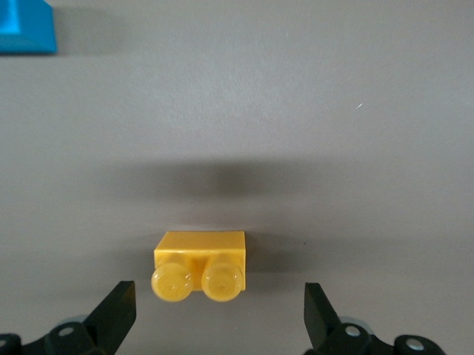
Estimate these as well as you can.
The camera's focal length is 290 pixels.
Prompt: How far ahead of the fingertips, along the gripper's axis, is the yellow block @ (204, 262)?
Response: ~0.035 m

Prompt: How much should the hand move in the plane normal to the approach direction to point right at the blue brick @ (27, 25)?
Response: left: 0.119 m, then up: 0.155 m

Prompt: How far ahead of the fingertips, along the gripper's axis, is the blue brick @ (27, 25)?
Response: ~0.023 m

